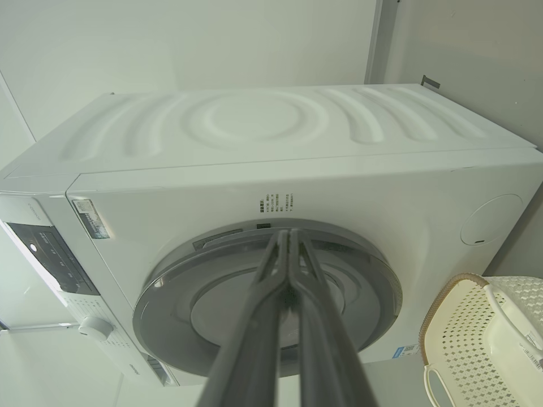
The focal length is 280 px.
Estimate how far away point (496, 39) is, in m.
0.539
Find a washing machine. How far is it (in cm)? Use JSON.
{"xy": [141, 204], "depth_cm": 34.7}
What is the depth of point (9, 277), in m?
1.119
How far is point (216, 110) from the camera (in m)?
0.523
